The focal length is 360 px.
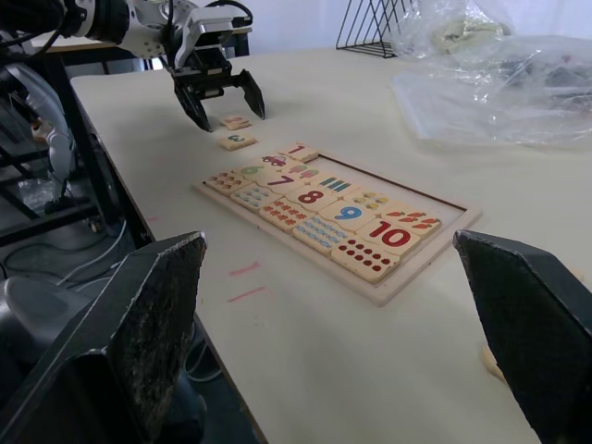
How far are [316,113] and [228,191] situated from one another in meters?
0.225

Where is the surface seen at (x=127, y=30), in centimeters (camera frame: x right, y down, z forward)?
(-20.3, -22.9, 42.7)

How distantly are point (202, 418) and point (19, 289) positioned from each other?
1.055ft

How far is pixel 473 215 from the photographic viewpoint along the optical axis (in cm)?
26.4

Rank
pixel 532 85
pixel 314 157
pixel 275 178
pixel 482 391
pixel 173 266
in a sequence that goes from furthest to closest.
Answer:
pixel 532 85, pixel 314 157, pixel 275 178, pixel 482 391, pixel 173 266

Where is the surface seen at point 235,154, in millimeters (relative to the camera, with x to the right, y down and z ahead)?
(-64, -71, 378)

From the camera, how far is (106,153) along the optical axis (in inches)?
15.82

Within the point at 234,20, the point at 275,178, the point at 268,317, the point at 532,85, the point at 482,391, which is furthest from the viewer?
the point at 532,85

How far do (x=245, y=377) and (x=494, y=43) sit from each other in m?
0.684

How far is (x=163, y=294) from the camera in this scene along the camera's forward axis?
0.073m

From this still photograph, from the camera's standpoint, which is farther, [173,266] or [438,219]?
[438,219]

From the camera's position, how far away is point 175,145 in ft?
1.333

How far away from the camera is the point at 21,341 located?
0.342 m

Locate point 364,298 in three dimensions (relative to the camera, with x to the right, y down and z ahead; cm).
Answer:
(3.8, 4.2, 20.3)

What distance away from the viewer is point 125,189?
1.087ft

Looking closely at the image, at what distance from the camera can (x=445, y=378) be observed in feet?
0.524

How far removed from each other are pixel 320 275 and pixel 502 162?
8.98 inches

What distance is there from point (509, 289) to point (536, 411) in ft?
0.077

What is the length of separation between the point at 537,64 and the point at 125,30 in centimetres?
55.2

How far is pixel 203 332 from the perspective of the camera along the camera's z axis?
0.194m

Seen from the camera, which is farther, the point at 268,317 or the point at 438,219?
the point at 438,219

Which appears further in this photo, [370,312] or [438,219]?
[438,219]

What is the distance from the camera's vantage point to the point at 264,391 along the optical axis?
0.159 meters
